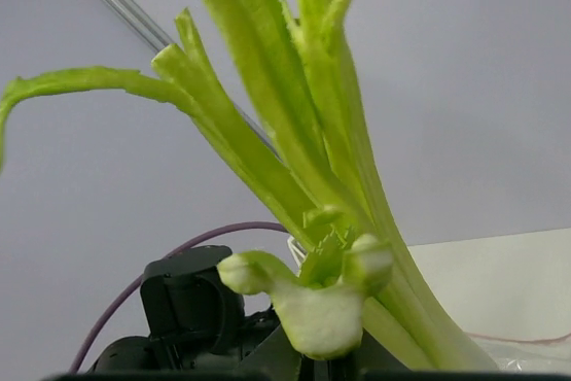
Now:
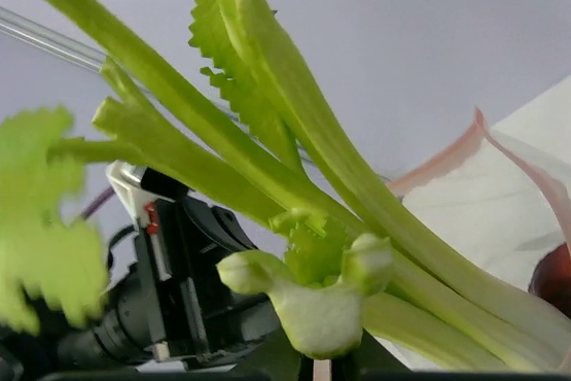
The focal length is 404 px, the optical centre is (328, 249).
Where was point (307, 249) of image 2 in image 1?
moved
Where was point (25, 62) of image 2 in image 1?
[92, 15]
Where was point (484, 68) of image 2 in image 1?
[496, 196]
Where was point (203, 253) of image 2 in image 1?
hidden
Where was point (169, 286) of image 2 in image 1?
hidden
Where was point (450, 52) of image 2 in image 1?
[478, 175]
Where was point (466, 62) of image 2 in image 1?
[486, 187]
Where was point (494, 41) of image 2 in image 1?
[513, 183]
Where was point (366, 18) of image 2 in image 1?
[428, 125]
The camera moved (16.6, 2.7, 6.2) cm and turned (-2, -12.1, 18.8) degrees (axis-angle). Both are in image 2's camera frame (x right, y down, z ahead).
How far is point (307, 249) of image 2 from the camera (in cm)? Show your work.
Match in image 1: it moved, so can't triangulate
Depth ~ 12.4 cm
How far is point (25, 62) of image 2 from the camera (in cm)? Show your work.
Match in image 1: (92, 15)
Lens distortion: small
Corrected for the turn = (92, 15) rotated by (2, 12.1, -18.8) degrees = (134, 91)
Shift in x = 134 - 25 = 109 px
Pixels from centre = 134 - 328 = -194 px
Depth = (focal length * move right - pixels from centre * move ahead) / shift = (404 * 16.6 - (-194) * 6.2) / 109 = (6706.4 - (-1202.8)) / 109 = 7909.2 / 109 = 72.6 cm
